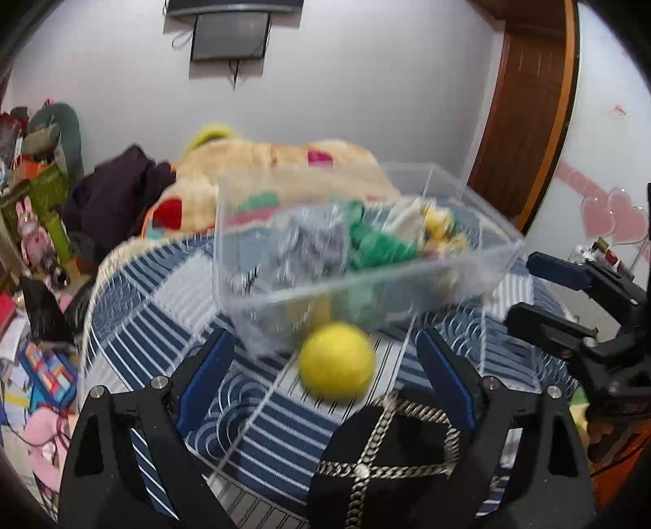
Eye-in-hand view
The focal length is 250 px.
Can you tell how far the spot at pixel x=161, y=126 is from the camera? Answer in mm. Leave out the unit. 1038
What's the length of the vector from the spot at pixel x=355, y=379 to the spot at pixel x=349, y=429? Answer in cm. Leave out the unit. 3.0
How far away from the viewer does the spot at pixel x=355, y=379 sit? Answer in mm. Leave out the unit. 133
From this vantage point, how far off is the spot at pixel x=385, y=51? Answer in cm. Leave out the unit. 115.8
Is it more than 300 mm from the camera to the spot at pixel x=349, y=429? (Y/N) N
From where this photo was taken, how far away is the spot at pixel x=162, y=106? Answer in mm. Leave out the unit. 963
